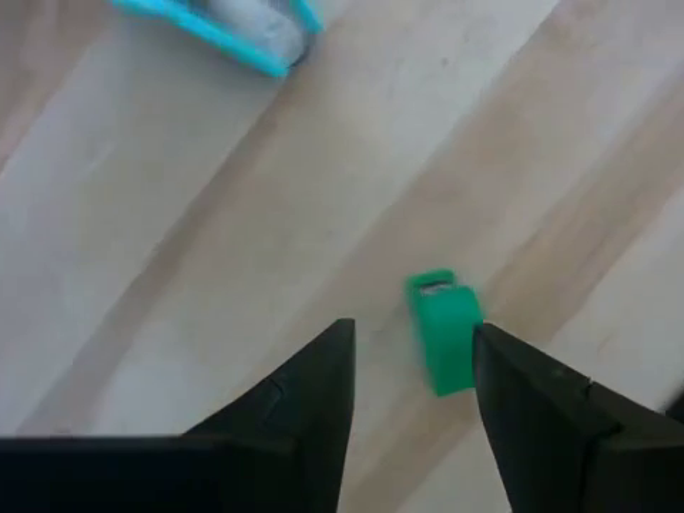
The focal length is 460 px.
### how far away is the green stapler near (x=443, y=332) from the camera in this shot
13.2 cm

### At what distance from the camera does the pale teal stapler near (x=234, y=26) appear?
11.9 cm

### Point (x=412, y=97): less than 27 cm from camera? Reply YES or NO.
YES

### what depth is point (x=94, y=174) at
13.2 cm

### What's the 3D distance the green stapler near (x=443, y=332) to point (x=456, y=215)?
3.8 cm

